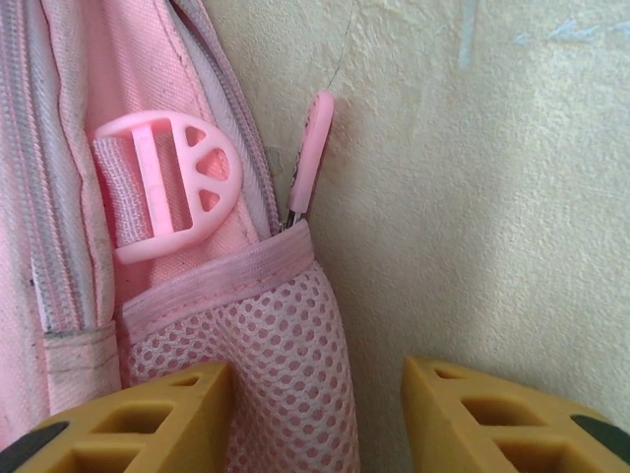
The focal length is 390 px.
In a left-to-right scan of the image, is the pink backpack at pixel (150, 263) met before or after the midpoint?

before

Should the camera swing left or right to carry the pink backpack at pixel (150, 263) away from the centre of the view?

right

